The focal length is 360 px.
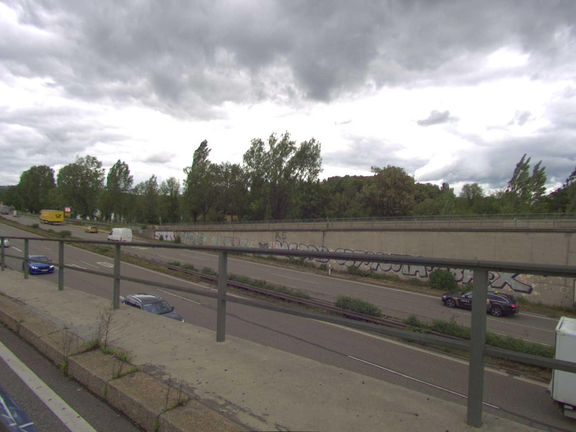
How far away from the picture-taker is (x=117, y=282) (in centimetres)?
3077

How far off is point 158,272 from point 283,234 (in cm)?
1588

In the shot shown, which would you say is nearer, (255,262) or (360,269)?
(360,269)

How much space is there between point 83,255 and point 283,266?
1030 inches

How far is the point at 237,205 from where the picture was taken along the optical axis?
69.4 meters

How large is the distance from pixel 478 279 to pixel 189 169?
5806cm

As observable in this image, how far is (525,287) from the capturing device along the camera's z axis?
93.3ft

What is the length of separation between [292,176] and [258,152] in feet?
31.6

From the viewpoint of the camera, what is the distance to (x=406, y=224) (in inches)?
1624

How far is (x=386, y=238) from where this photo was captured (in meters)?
36.1

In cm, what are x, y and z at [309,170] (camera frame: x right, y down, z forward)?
(415, -873, 7016)

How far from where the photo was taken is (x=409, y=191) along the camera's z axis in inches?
1836

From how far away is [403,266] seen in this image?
1372 inches

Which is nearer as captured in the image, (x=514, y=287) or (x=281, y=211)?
(x=514, y=287)

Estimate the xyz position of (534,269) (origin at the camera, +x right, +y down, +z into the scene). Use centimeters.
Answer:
(1900, 398, 2809)

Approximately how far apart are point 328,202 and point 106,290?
3430 cm

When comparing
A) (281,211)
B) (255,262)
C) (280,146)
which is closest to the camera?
(255,262)

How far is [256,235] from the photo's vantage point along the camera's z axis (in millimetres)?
48536

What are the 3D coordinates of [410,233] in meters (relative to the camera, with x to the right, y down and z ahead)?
(11.64, 1.62, 34.44)

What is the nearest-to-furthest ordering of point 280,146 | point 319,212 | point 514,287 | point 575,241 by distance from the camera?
point 575,241 < point 514,287 < point 319,212 < point 280,146

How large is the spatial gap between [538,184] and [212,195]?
1852 inches

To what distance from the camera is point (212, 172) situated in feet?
217

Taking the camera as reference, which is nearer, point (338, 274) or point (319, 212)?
point (338, 274)
